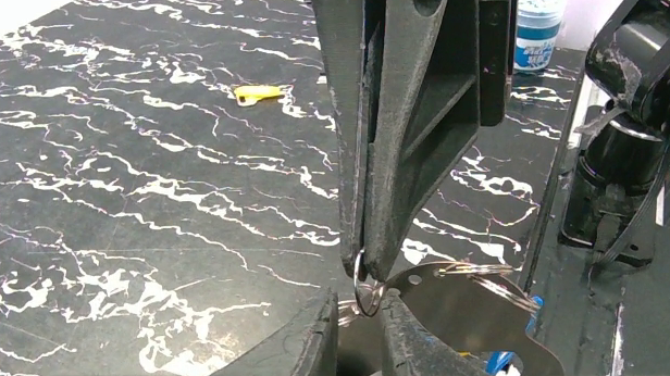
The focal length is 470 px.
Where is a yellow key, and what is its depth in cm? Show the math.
Pixel: (249, 94)
Edge pixels: (236, 97), (282, 92)
Size in pixels = sqrt((282 - 236)**2 + (97 - 92)**2) = 46 px
Physical size ~ 4.9 cm
Distance from the camera = focal length * physical size / size in pixels = 470 * 4.9 / 46 = 50.1 cm
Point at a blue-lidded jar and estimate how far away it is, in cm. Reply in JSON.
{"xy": [541, 4], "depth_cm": 49.8}
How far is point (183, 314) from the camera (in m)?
0.329
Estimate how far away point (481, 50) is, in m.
0.162
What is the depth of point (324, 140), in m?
0.459
